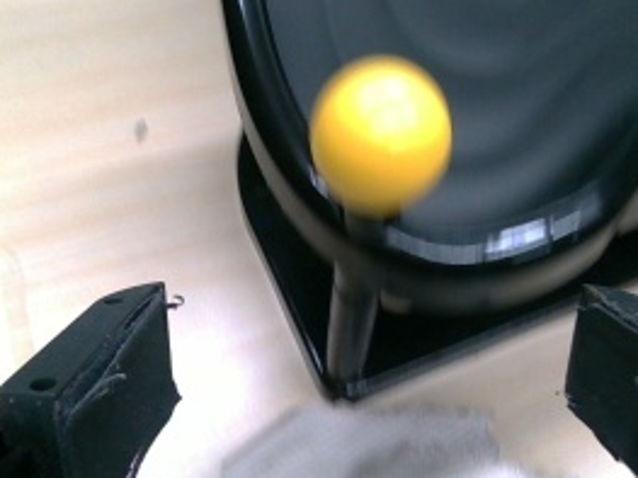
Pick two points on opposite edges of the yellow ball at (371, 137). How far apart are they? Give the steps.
Actual span ≈ 2.9 cm
Endpoints: (311, 137), (449, 137)
Span in the image = 449 − 311 = 138 px
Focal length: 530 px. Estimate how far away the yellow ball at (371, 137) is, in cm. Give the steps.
Distance = focal length × actual span / span in the image = 530 × 2.9 / 138 = 11.1 cm
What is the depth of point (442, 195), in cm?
14.9
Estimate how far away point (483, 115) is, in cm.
16.4
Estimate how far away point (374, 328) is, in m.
0.232
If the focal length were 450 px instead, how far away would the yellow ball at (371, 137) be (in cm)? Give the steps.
Distance = focal length × actual span / span in the image = 450 × 2.9 / 138 = 9.5 cm
